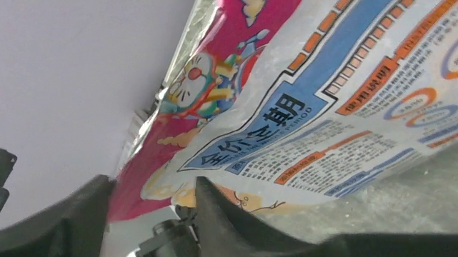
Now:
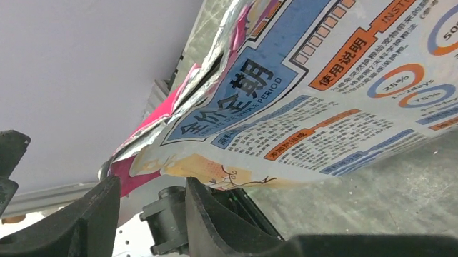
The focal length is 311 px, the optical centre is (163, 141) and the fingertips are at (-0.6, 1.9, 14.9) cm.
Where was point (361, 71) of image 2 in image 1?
[383, 96]
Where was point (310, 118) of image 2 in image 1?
[324, 142]
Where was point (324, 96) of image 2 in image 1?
[345, 120]
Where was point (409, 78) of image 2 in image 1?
[422, 101]
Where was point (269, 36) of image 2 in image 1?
[308, 70]
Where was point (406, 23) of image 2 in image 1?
[423, 49]
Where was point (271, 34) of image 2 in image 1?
[310, 68]
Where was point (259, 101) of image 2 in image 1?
[287, 128]
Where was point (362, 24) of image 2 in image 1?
[388, 53]
